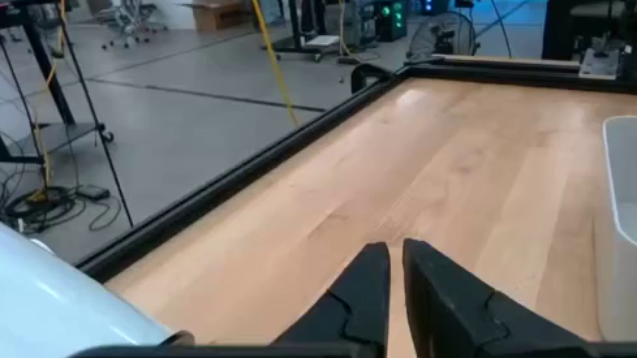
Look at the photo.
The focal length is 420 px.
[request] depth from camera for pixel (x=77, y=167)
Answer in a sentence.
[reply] The depth is 2.63 m.
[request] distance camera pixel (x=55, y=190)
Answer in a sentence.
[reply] Pixel (x=55, y=190) sits about 2.36 m away.
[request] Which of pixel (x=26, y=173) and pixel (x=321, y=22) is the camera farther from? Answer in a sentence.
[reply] Pixel (x=321, y=22) is further away.
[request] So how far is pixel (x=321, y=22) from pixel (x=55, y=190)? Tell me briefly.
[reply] About 3.04 m.
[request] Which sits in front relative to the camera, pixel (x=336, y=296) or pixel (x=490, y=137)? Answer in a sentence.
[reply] Pixel (x=336, y=296) sits closer.
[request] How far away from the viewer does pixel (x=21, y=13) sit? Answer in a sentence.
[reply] It's 2.35 m away.
